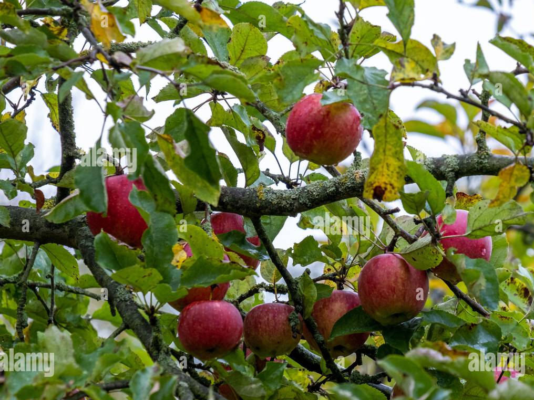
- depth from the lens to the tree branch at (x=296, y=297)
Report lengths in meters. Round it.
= 1.07
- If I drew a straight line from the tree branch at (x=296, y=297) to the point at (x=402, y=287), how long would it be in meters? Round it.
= 0.12
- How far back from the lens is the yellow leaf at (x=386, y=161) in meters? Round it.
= 0.90
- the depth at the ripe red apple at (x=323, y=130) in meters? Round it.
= 1.01
